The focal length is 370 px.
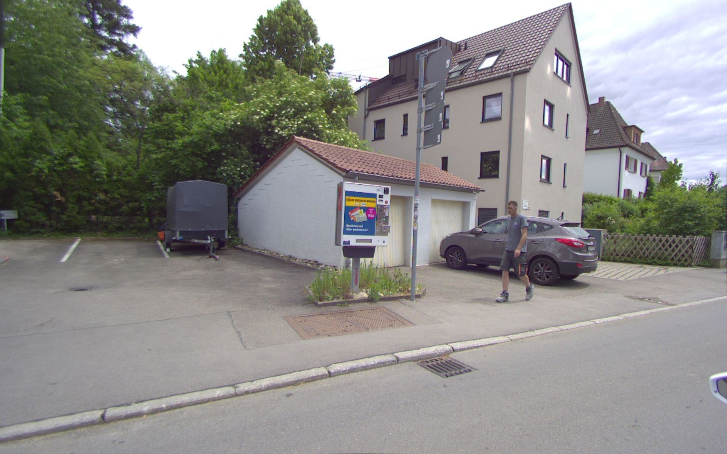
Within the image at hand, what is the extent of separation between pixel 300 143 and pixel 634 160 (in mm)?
37897

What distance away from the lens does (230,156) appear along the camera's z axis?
46.0ft

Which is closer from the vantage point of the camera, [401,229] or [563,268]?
[563,268]

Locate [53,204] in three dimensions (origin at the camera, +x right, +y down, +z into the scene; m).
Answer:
(-10.55, -0.82, 12.59)

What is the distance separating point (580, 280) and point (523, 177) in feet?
29.7

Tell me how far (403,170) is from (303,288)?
19.3 ft

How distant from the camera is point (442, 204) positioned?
13005mm

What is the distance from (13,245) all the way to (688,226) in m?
22.4

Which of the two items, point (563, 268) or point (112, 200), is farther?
point (112, 200)

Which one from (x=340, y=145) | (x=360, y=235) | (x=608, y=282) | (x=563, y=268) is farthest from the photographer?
(x=340, y=145)

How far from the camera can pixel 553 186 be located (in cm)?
2100

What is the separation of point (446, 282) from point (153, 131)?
12.6 m

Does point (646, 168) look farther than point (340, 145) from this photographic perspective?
Yes

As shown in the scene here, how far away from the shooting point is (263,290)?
21.8 feet

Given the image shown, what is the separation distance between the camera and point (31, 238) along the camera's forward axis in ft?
38.8

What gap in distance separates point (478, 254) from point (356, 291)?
5.44 meters

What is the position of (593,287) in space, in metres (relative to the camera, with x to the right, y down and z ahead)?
(5.62, 1.37, 9.23)

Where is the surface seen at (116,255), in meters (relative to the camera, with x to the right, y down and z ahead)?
(-6.60, 0.66, 9.84)

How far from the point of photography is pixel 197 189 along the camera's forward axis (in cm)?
1061

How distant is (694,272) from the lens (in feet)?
39.1

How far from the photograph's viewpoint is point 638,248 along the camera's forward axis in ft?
47.9

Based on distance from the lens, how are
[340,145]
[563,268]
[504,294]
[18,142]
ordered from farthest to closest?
[18,142]
[340,145]
[563,268]
[504,294]

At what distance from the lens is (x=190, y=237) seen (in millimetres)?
10610
